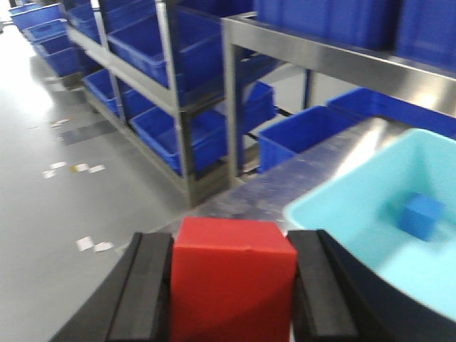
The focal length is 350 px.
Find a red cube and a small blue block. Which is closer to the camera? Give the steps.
Red cube: at (231, 278), depth ≈ 9.4 cm
Small blue block: at (420, 214), depth ≈ 37.5 cm
Compare the depths: 9.4 < 37.5
Answer: red cube
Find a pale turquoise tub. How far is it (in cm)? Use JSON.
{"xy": [320, 206], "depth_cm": 36.2}
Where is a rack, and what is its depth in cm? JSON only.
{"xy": [172, 93], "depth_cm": 127.0}
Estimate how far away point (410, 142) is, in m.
0.428
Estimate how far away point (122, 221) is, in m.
1.592
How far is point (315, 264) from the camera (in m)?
0.093
